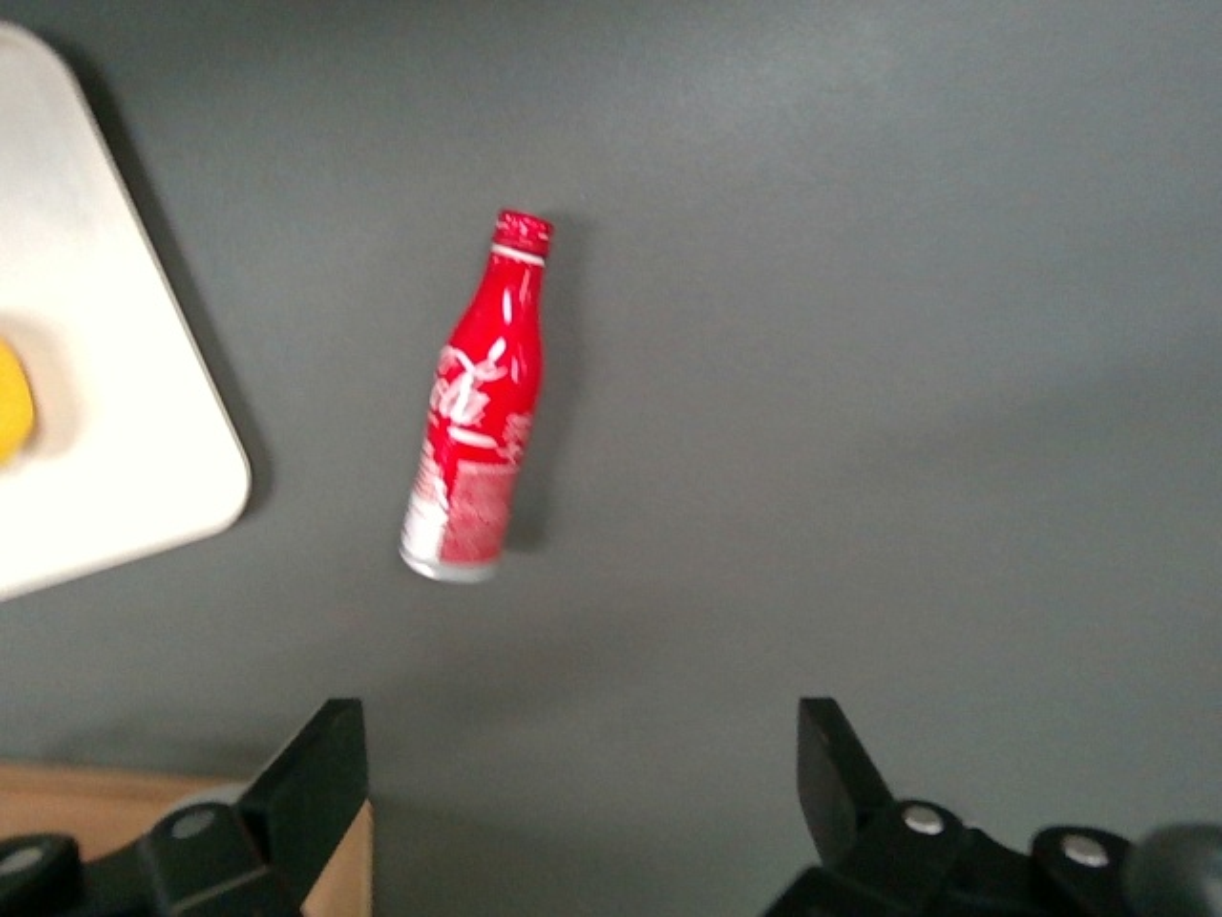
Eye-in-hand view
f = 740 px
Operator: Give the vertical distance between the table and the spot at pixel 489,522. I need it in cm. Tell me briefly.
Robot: Its height is 4.3 cm.
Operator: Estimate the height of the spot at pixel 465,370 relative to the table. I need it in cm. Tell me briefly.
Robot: It's 5.1 cm up.
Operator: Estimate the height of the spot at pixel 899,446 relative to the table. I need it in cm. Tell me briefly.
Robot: It's 0.0 cm up.
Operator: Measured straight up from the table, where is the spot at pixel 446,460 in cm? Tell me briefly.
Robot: It's 5.1 cm up.
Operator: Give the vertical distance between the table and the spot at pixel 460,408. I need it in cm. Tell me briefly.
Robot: Its height is 5.2 cm.
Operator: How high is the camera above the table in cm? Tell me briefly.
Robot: The camera is at 40.3 cm.
